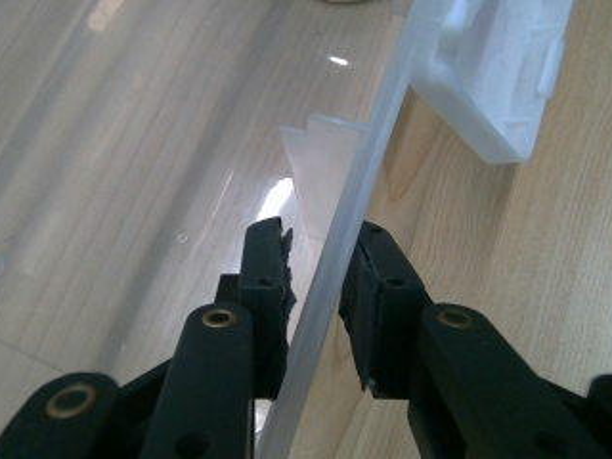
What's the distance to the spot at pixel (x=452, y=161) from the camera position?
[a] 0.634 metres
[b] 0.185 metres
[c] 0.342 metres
b

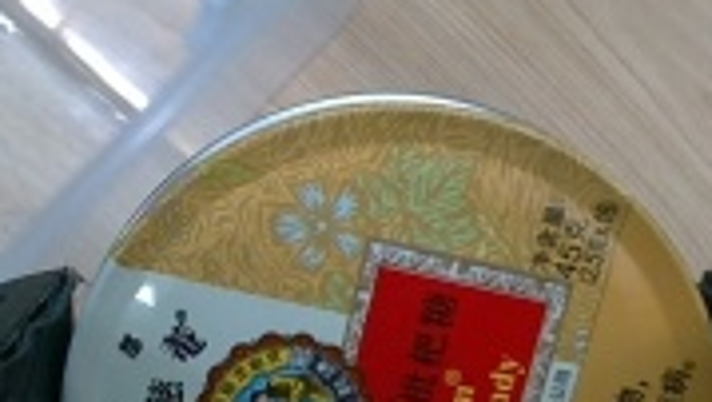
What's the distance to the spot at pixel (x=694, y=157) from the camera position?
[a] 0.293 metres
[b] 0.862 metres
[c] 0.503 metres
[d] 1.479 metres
a

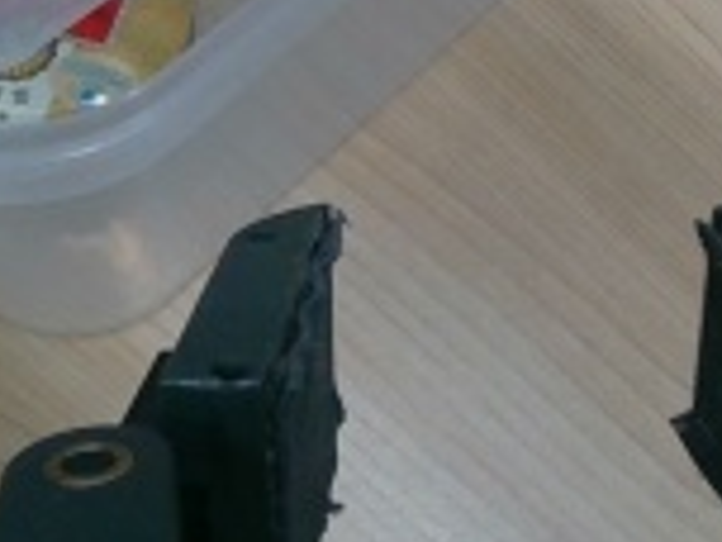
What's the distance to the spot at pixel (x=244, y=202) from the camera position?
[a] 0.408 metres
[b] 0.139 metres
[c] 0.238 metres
c

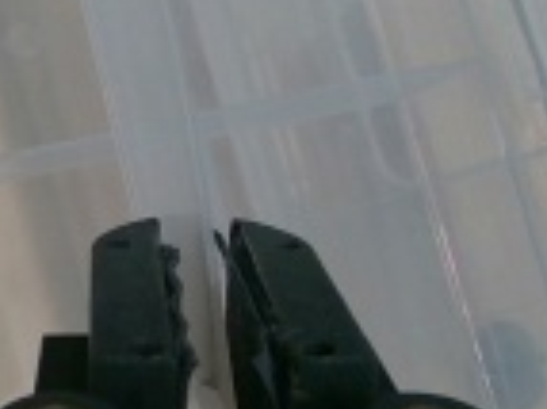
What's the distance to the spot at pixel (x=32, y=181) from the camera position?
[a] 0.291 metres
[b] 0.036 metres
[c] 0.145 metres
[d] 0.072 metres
a

